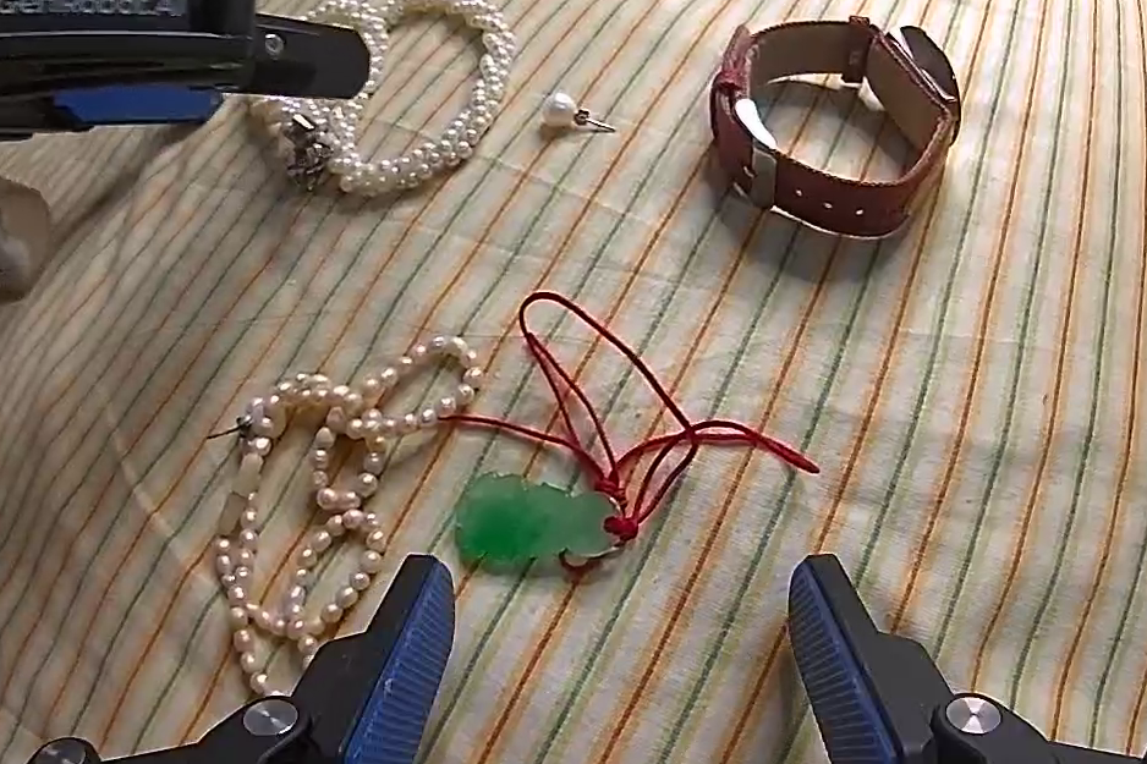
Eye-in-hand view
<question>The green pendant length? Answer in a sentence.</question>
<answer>The estimated length of the green pendant is 2.9 centimeters.</answer>
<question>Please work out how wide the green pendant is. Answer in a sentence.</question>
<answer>The real-world width of the green pendant is close to 1.5 centimeters.</answer>
